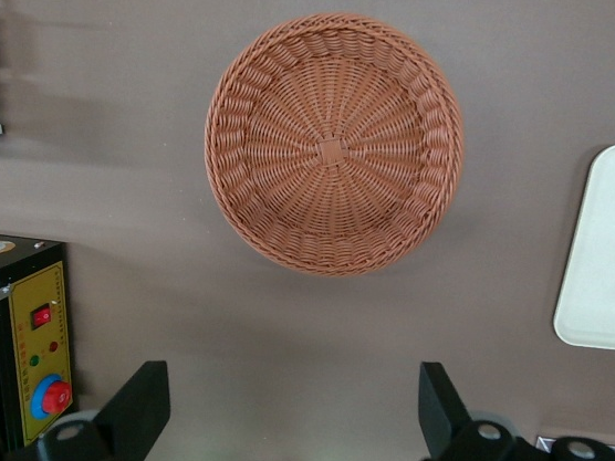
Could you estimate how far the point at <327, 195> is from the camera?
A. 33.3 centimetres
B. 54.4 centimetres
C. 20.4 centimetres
B

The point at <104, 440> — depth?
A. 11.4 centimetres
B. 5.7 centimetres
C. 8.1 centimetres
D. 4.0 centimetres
A

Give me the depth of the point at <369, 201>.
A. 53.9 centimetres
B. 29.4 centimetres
A

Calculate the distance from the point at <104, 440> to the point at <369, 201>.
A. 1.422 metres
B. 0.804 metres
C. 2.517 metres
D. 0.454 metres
D

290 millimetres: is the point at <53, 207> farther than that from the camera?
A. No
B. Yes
B

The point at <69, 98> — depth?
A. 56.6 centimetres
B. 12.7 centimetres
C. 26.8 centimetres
A

